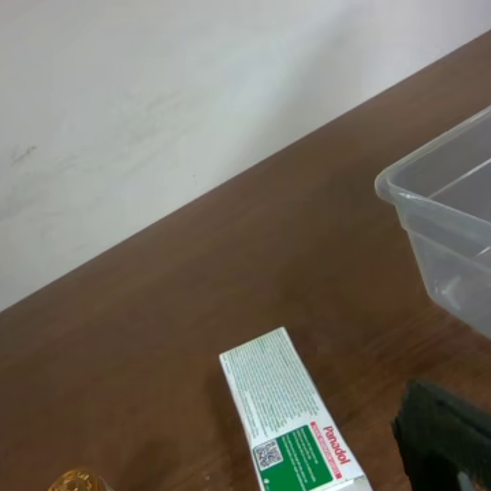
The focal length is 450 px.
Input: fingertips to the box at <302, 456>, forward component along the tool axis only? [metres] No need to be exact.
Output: around 0.09m
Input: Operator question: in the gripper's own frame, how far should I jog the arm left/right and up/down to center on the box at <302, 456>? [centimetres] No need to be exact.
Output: right by 6cm / down by 13cm
